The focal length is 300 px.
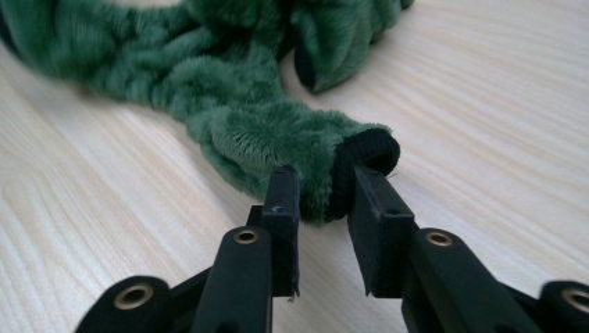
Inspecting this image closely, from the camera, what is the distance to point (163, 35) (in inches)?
7.05

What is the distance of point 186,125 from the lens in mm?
165

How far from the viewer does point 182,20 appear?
0.181 metres

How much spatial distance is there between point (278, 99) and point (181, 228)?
3.28 inches

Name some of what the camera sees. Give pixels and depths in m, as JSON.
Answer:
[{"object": "dark-lined cuff", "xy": [364, 149], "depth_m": 0.095}]

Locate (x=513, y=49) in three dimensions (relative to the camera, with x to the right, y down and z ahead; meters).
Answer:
(0.147, -0.078, 0.200)

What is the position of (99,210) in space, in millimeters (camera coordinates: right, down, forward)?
(-97, 22, 149)

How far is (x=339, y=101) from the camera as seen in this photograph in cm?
18.1

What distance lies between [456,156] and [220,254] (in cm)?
14.2

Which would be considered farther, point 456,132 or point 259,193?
point 456,132

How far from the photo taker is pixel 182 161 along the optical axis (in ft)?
0.534

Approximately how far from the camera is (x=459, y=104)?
17.7 centimetres

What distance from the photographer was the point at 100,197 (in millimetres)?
153

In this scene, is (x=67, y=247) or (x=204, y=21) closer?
(x=67, y=247)

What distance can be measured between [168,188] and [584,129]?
0.225 metres

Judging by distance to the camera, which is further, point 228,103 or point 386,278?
point 228,103

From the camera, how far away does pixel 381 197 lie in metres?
0.077

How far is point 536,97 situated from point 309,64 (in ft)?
0.449
